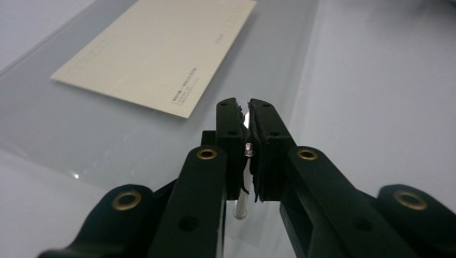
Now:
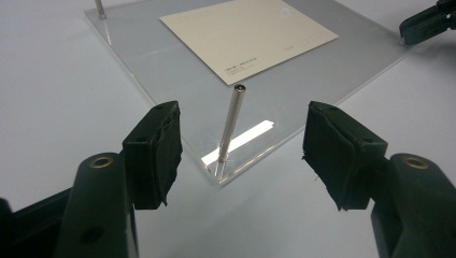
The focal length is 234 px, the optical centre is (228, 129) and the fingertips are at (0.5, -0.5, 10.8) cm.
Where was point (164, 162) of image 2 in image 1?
out of view
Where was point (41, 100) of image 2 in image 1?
out of view
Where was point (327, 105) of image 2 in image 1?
[53, 253]
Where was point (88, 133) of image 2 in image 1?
out of view
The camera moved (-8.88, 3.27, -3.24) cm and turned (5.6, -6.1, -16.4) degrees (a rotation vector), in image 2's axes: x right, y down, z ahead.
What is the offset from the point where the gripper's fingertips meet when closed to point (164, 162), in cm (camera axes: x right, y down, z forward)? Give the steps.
Same point in image 1: out of view, so can't triangulate
Estimated depth ≈ 8.3 cm
Right of the camera = (x − centre x) × depth / focal length = (164 − 228) × 8.3 / 234 = -2.3 cm
Down from the camera = (y − centre y) × depth / focal length = (162 − 129) × 8.3 / 234 = 1.2 cm
Offset = (right, down, depth) − fingertips = (-2.3, 1.2, 8.3) − (0.5, -0.5, 10.8) = (-2.8, 1.7, -2.5) cm
Is that point where the fingertips would close? maybe
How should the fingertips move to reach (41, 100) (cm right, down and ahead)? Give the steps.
Same point in image 1: out of view, so can't triangulate
Estimated depth ≈ 18.2 cm
Right of the camera ≈ -14.7 cm
Down from the camera ≈ -2.3 cm
Offset = (right, down, depth) − fingertips = (-14.7, -2.3, 18.2) − (0.5, -0.5, 10.8) = (-15.2, -1.8, 7.4) cm
Is that point where the fingertips would close? no
